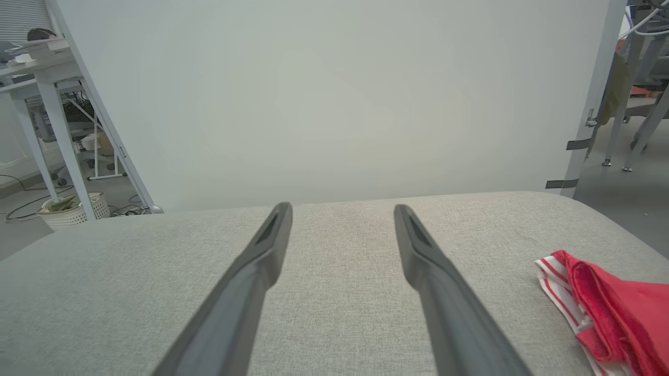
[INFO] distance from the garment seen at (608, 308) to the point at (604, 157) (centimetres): 173
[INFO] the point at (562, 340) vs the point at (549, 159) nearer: point at (562, 340)
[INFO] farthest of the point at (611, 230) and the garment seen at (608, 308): point at (611, 230)
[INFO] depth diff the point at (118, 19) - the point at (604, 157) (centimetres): -75
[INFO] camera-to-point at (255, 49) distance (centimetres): 56
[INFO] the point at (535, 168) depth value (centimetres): 56
